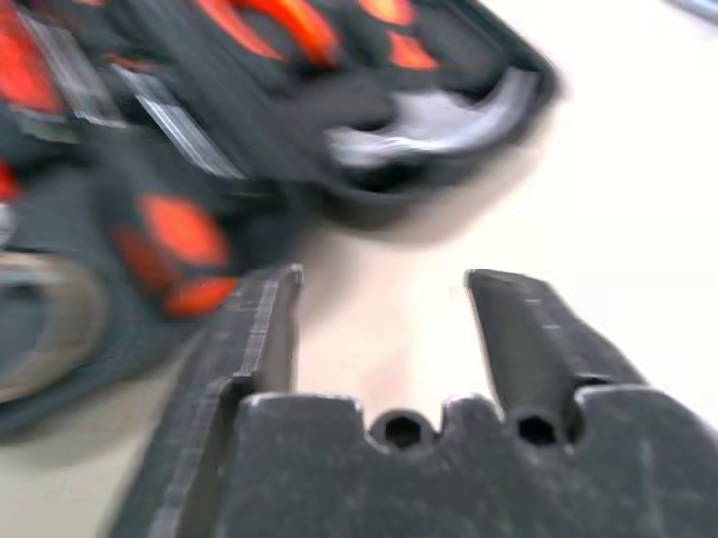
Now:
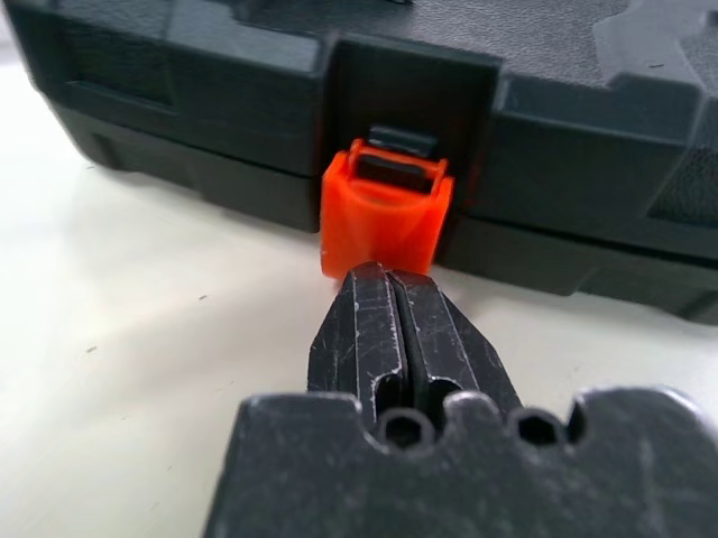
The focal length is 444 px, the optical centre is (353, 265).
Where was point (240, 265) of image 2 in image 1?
out of view
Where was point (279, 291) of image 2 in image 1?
out of view
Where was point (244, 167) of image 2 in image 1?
out of view
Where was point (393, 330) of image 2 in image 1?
on the gripper
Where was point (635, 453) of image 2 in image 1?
on the gripper
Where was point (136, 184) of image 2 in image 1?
out of view
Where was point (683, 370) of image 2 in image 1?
hidden
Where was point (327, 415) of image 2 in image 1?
on the gripper
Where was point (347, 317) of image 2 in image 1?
on the gripper
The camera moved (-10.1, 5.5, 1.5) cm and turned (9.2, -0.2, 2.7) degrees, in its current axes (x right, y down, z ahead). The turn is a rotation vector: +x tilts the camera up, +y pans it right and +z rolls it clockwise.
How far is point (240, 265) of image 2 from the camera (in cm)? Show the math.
Match in image 1: out of view, so can't triangulate
Estimated depth ≈ 11.9 cm
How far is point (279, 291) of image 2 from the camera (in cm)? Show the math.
Match in image 1: out of view, so can't triangulate
Estimated depth ≈ 11.4 cm
